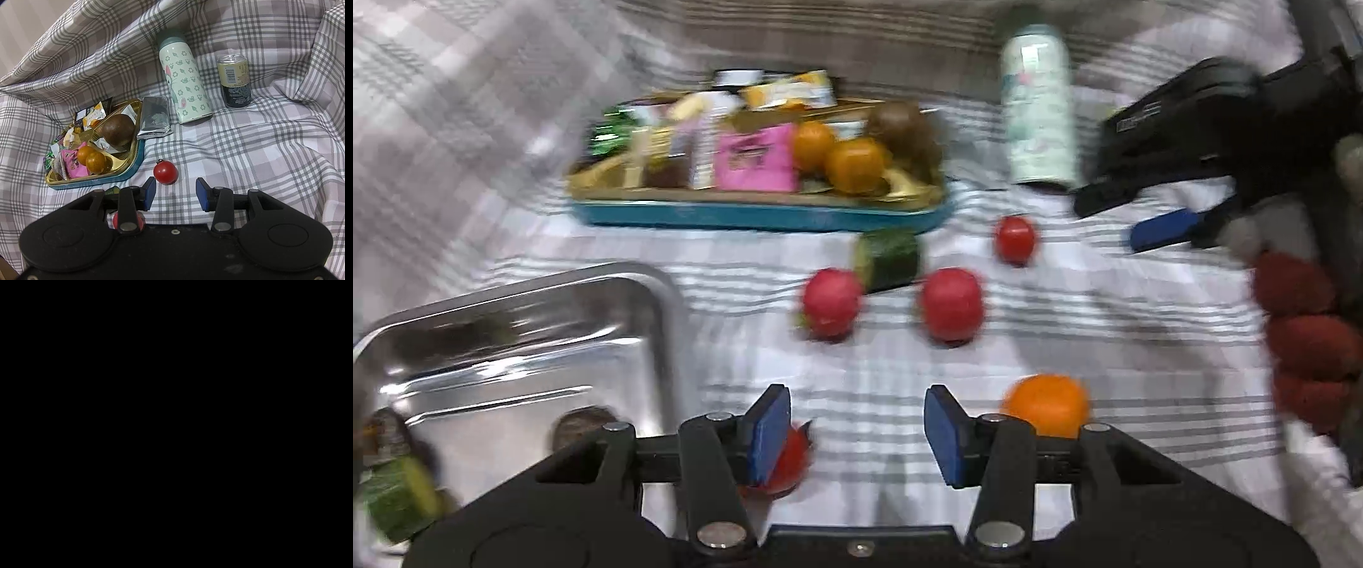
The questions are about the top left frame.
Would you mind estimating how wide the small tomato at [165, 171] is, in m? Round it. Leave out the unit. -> 0.04
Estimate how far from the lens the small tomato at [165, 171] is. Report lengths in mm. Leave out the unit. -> 223
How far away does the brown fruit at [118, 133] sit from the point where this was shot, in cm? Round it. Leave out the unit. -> 27
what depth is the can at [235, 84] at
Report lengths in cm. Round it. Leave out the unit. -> 25
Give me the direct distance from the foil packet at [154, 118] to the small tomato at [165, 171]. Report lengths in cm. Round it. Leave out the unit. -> 12
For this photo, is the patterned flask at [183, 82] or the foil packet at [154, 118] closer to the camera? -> patterned flask
